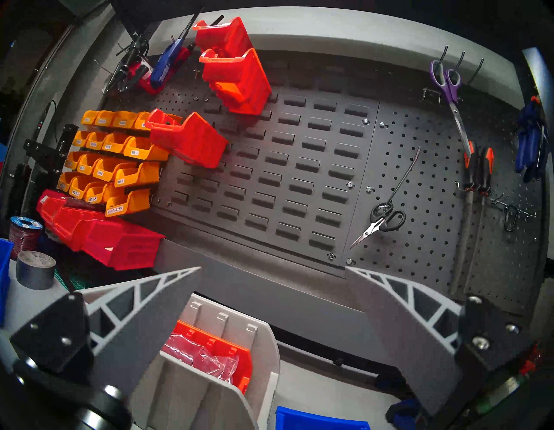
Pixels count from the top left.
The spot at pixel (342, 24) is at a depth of 53.6 centimeters.
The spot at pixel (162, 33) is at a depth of 74.7 centimeters.
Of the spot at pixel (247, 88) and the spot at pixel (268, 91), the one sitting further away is the spot at pixel (268, 91).
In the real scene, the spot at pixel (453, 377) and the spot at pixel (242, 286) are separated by 40.9 centimeters, point to point.
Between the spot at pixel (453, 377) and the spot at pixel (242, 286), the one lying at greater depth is the spot at pixel (242, 286).
